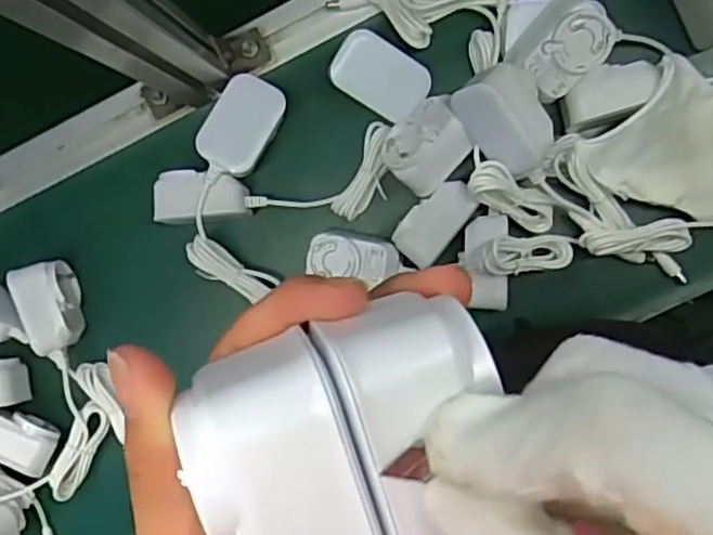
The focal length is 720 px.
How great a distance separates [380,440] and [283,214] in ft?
1.373

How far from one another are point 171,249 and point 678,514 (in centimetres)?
46.8

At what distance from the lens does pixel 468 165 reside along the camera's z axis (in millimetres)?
512

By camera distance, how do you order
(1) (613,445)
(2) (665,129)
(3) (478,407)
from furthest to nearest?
(2) (665,129) → (3) (478,407) → (1) (613,445)

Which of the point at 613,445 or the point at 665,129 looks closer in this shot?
the point at 613,445

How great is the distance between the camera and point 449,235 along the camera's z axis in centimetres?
51.0

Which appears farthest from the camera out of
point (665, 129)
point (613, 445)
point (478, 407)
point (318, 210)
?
point (318, 210)

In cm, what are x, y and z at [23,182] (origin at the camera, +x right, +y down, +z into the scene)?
(-27.1, -6.9, 58.3)

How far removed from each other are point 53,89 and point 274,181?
199mm

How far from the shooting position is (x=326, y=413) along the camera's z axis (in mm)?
152

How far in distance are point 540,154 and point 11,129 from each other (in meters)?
0.423

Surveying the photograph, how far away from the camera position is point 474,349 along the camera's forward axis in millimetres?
164

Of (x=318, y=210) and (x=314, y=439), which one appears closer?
(x=314, y=439)

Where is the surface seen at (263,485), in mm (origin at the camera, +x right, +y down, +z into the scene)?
(-20, 46, 152)

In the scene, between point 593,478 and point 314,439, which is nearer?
point 593,478

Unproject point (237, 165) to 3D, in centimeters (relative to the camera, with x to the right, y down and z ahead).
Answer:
(-8.7, -7.5, 52.5)

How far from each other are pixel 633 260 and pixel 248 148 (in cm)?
29.5

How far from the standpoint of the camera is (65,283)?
1.829 feet

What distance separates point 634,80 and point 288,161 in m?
0.259

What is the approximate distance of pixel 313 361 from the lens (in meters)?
0.156

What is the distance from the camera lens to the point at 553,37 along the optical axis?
469mm

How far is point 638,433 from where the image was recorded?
0.401ft

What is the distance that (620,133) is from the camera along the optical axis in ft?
1.628
